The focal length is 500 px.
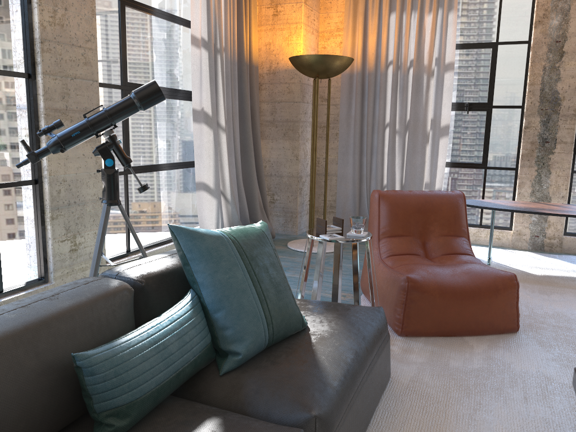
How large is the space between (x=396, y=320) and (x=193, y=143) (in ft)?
8.51

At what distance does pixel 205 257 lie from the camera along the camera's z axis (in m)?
1.68

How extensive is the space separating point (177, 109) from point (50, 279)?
6.01 feet

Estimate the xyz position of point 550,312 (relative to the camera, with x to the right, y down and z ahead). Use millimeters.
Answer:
(1734, 638, 3297)

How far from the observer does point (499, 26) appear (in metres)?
4.98

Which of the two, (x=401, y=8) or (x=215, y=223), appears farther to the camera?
(x=401, y=8)

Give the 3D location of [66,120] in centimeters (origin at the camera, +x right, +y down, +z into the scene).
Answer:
(-139, -60, 312)

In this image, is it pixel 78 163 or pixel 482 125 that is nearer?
pixel 78 163

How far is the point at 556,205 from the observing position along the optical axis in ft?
14.9

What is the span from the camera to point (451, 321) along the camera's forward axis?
2.84 metres

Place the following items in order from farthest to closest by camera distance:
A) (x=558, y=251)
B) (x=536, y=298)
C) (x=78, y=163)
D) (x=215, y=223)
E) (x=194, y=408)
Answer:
(x=558, y=251) → (x=215, y=223) → (x=536, y=298) → (x=78, y=163) → (x=194, y=408)

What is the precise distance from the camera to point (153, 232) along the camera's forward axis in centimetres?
414

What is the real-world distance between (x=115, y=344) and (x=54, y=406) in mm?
200

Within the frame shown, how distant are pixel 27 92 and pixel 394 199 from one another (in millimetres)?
2378

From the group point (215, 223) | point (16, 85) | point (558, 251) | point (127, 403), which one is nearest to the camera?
point (127, 403)

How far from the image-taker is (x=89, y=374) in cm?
123

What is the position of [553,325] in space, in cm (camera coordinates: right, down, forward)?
(163, 67, 307)

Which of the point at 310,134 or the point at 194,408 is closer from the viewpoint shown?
the point at 194,408

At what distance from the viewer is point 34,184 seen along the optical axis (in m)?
3.02

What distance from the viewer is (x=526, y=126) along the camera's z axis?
495cm

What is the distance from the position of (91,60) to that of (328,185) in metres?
3.21

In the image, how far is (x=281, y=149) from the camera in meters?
5.47

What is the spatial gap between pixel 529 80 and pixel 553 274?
6.38 ft
